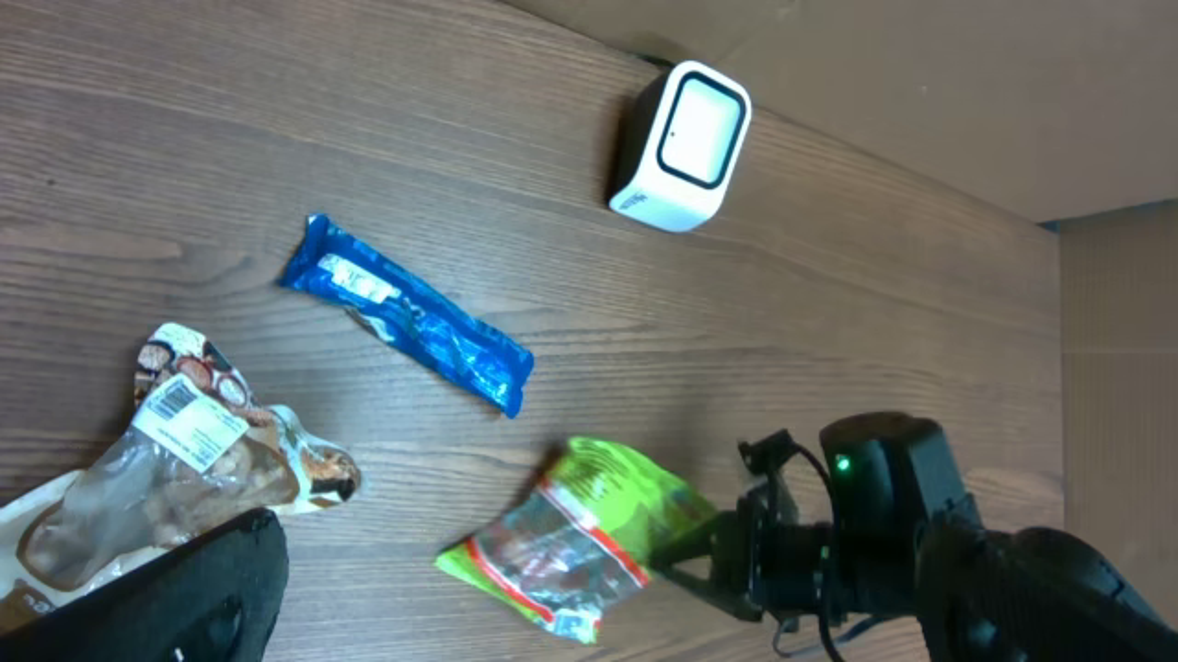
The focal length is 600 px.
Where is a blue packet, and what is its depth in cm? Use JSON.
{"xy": [337, 269], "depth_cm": 40.1}
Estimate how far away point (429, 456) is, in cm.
45.3
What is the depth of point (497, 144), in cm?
49.7
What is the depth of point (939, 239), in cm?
79.3
